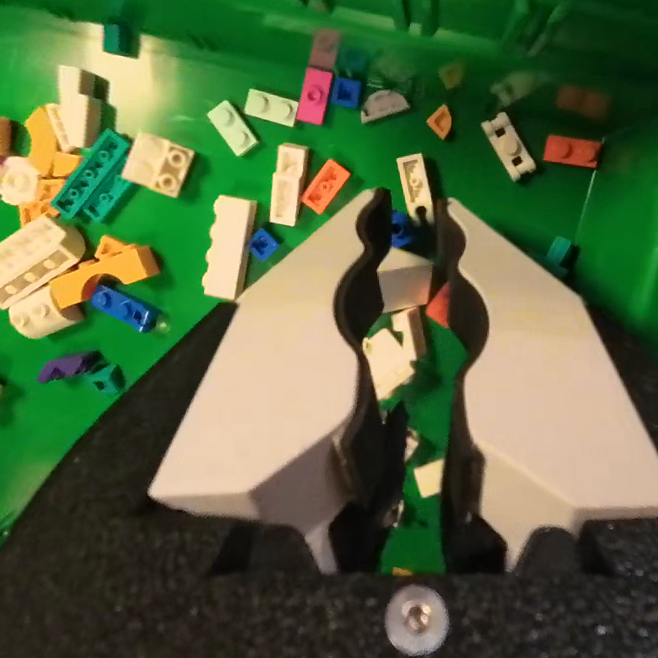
<question>Give the 3D distance separating the loose bricks seen at (24, 206) and the surface at (500, 266).</question>
<answer>0.161 meters</answer>
<question>Is the white plate seen at (417, 179) more distant from the camera than 0.07 meters? Reply YES or NO.</question>
<answer>YES</answer>
<question>depth of the loose bricks seen at (24, 206)</question>
<answer>0.186 meters</answer>
<question>How far apart are the white plate seen at (417, 179) and the surface at (88, 263) in real space, point to point?</question>
<answer>0.111 meters</answer>
<question>Need depth of the surface at (260, 239) from the camera.</question>
<answer>0.172 meters</answer>
<question>How much depth separates the surface at (289, 325) from the surface at (574, 197)?</question>
<answer>0.058 meters</answer>
<question>How much distance lies between the surface at (574, 197) and the surface at (260, 239), point to point?</question>
<answer>0.102 meters</answer>
